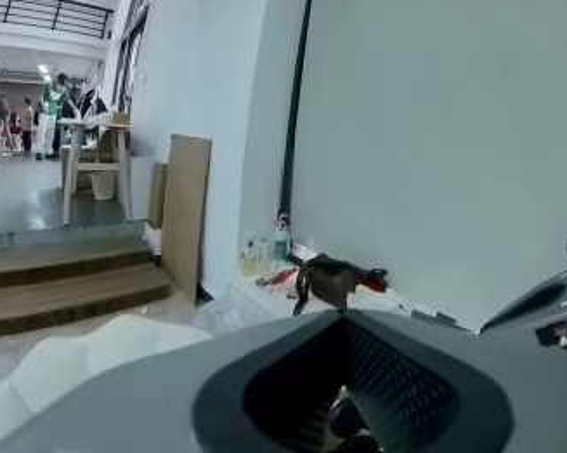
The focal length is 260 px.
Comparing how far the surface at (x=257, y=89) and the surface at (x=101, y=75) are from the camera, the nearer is the surface at (x=257, y=89).
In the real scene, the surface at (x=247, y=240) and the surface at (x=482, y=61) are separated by 1.197 metres, point to point.
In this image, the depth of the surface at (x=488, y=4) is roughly 0.496 metres.
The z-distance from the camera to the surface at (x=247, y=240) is 1.260 metres.
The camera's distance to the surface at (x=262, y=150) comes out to 1.198 metres.
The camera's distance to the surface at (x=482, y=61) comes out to 0.573 metres.
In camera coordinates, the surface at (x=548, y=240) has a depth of 0.542 metres.
